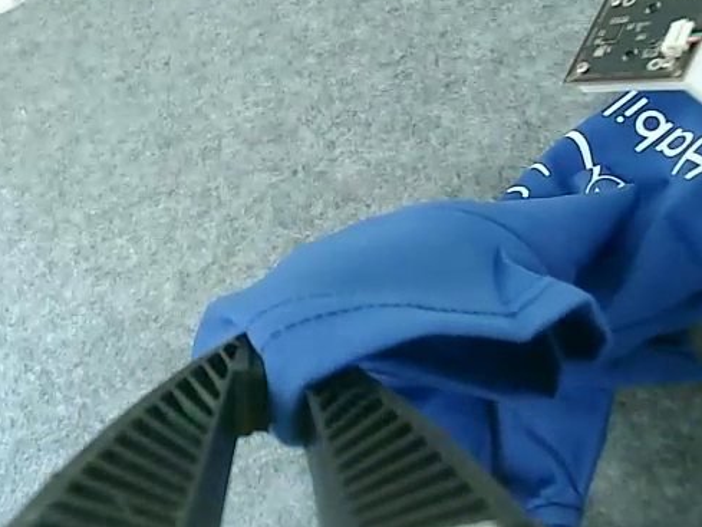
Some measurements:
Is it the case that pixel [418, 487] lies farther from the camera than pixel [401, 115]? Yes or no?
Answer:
No.
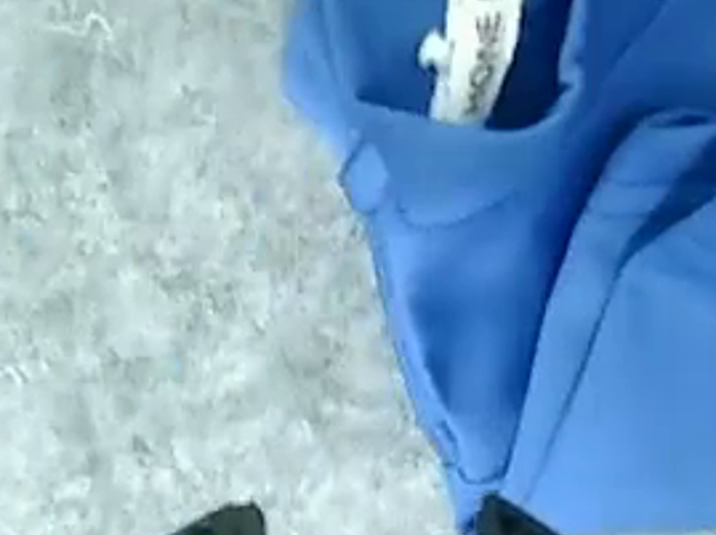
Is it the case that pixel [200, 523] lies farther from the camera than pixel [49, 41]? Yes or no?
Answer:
No.
